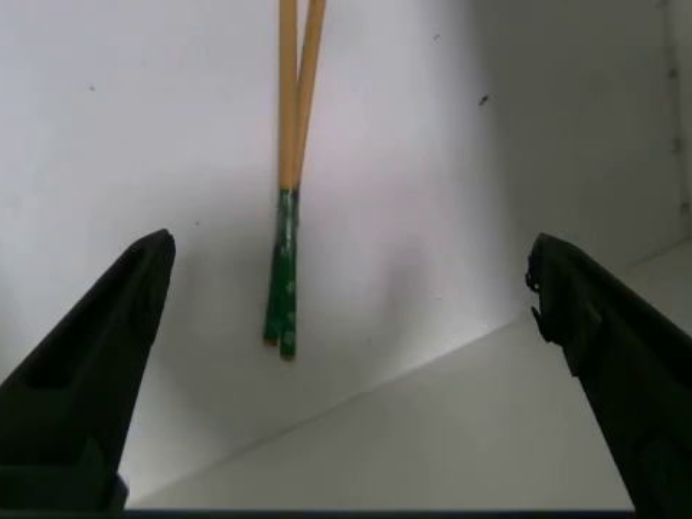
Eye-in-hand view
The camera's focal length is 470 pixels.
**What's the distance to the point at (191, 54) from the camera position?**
about 189 millimetres

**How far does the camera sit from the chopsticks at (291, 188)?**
about 207 millimetres

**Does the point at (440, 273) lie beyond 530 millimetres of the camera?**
nope

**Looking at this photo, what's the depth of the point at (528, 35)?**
about 248 millimetres

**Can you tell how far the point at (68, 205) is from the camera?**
about 178 millimetres

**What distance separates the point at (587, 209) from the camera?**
about 276 millimetres

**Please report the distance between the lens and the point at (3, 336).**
about 175 millimetres

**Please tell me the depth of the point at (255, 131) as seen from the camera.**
about 202 millimetres

